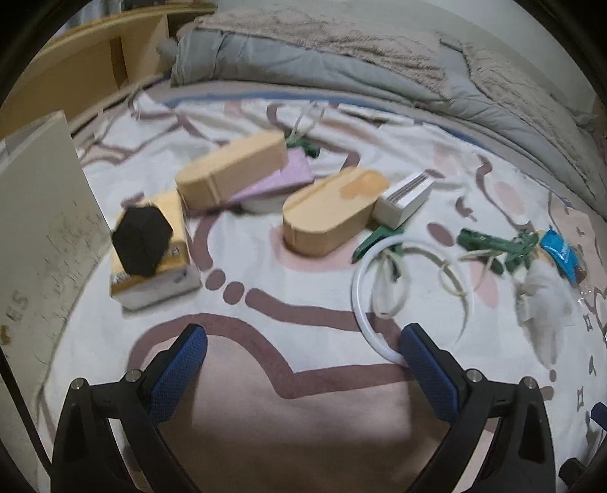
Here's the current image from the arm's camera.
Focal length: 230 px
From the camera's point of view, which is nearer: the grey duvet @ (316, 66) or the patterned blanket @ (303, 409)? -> patterned blanket
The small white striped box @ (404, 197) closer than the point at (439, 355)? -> no
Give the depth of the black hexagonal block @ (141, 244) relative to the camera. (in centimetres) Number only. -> 9.1
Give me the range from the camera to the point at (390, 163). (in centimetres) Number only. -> 19.9
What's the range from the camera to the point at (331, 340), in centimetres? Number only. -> 11.0
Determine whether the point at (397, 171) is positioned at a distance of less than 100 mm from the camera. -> no
